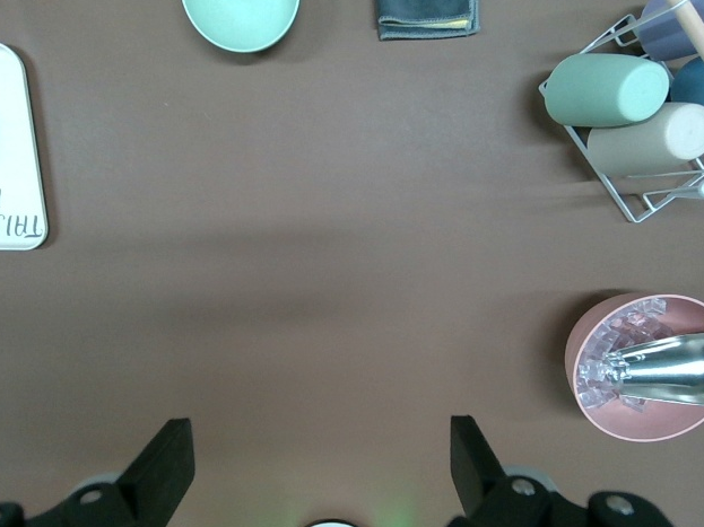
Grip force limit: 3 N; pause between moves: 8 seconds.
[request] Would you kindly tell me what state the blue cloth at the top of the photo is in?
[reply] The blue cloth is folded.
[request] What is the depth value of pixel (179, 385) in mm?
[reply] 648 mm
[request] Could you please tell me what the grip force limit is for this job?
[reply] The grip force limit is 3 N.
[request] Work out how far pixel (179, 385) is from the pink bowl at (657, 420). Give it in mm.
[reply] 671 mm
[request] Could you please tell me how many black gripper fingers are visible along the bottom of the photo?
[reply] There are two black gripper fingers visible.
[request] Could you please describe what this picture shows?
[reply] The picture looks down on a brownish-grey surface with a mint-green bowl, a blue cloth, a white tray-like item, a white wire rack of colourful cups, and a pink bowl holding clear ice-like pieces and a shiny metal object, with black gripper parts at the bottom edge.
